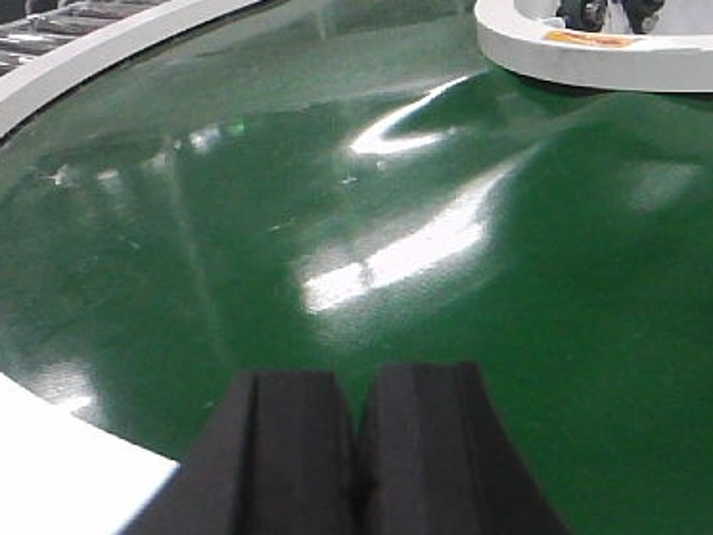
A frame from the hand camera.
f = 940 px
[request] So how far away from us is the surface at (41, 319) in this picture? A rough figure will do.
[reply] The depth is 563 mm.
[request] Which one is more in the foreground, the surface at (583, 399) or the surface at (524, 46)?
[reply] That would be the surface at (583, 399).
[request] Tell me the distance from the viewpoint to the surface at (648, 355). A rough figure will do.
[reply] I'd say 417 mm.
[request] Please report how much more distance separates the camera from the surface at (186, 73) than from the surface at (453, 342). A rough figure will do.
[reply] 602 mm, approximately.
[request] How far does the surface at (547, 98) lie from the point of view of this shot? A rough figure will do.
[reply] 744 mm, roughly.
